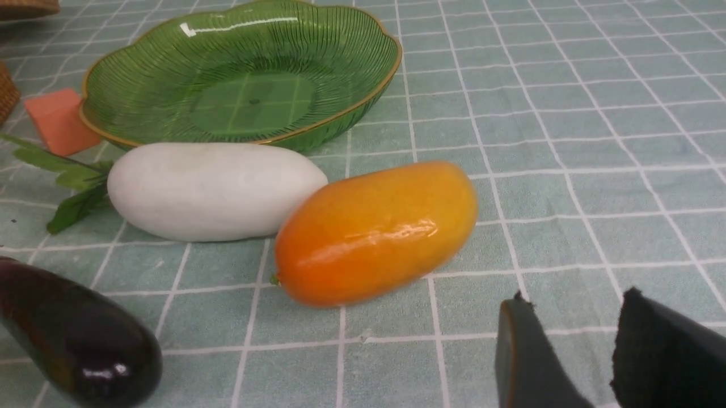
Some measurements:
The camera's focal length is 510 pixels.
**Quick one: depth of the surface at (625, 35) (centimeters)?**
48.9 cm

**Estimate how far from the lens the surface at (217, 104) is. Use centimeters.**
43.5 cm

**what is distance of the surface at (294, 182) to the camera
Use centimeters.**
28.7 cm

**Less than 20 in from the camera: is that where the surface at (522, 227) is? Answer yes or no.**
yes

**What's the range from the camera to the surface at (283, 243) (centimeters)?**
24.5 cm

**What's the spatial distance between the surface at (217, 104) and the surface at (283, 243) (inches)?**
9.3 in

